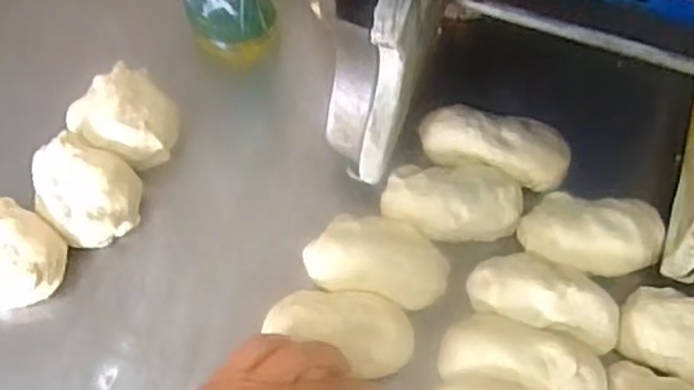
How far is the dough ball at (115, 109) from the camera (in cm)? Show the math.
Opposite edges: (72, 102), (170, 157)
True size ≈ 8.1 cm
Apparent size = √((170 - 72)² + (157 - 102)²) = 112 px
Focal length ≈ 770 px
Distance from the camera = focal length × true size / apparent size = 770 × 8.1 / 112 = 55.7 cm
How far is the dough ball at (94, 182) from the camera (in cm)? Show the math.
Opposite edges: (77, 135), (77, 248)
True size ≈ 7.8 cm
Apparent size = 248 - 135 = 113 px
Distance from the camera = focal length × true size / apparent size = 770 × 7.8 / 113 = 53.2 cm
